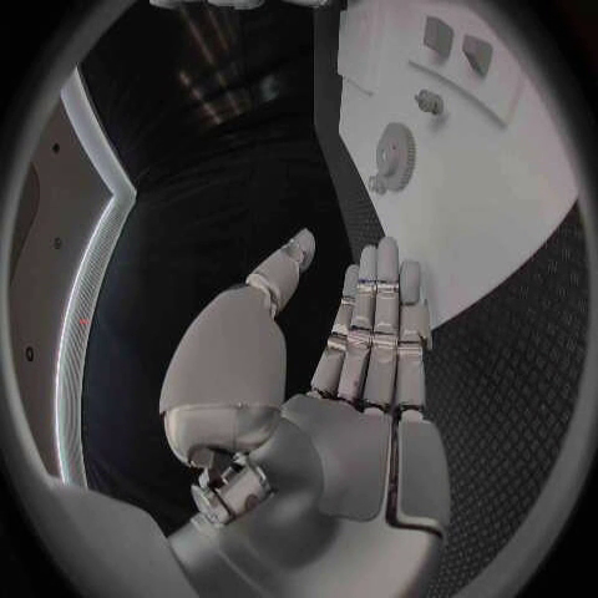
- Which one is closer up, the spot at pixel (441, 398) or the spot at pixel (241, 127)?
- the spot at pixel (441, 398)
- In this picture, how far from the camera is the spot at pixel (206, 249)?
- 31.0 inches
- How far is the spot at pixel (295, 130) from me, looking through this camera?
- 42.3 inches
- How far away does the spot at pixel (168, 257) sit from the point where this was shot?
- 31.2 inches
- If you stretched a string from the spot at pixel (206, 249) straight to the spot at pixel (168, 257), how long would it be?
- 10.5 inches
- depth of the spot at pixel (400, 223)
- 6.7 inches
